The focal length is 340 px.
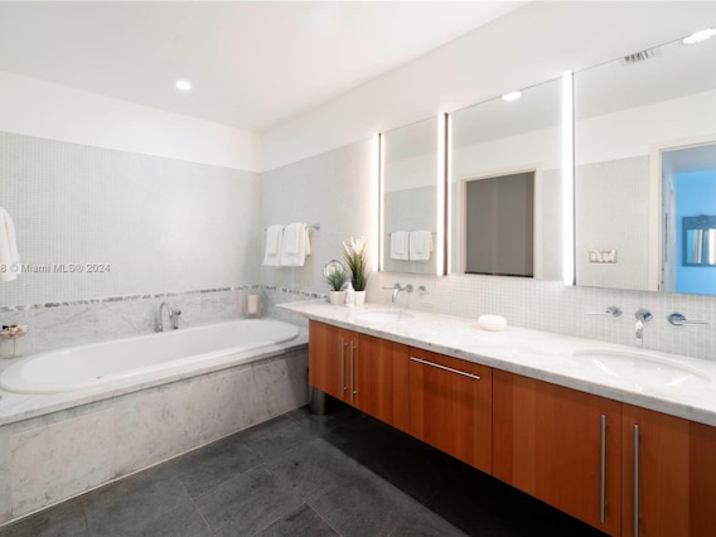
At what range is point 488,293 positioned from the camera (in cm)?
196

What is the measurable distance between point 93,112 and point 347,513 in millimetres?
3321

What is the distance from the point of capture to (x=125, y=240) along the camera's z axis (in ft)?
9.35

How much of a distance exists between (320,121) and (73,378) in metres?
2.75

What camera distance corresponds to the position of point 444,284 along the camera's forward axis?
2.17 meters

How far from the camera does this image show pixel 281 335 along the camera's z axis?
121 inches

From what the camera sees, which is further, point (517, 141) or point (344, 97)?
point (344, 97)

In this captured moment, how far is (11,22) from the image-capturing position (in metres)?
1.83

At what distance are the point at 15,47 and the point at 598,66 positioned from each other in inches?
128

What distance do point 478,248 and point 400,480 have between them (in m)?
1.36

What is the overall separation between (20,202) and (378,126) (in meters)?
2.62

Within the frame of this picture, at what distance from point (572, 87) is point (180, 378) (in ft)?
8.75

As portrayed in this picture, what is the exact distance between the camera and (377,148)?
253 centimetres

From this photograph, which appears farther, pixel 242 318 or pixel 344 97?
pixel 242 318

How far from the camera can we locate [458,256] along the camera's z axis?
2.10 meters

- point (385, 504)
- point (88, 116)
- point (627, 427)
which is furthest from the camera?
point (88, 116)

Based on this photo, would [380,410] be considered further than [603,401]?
Yes

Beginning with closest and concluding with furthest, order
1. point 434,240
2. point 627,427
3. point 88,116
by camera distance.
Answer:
1. point 627,427
2. point 434,240
3. point 88,116

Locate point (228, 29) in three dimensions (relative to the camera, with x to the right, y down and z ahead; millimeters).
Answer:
(-737, -1361, 1925)

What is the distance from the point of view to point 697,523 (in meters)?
0.93

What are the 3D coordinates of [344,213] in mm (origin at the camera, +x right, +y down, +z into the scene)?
(-110, -451, 2795)

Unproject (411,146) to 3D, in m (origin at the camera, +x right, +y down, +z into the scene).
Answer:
(0.36, -0.83, 2.32)

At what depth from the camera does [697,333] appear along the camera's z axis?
1334 millimetres
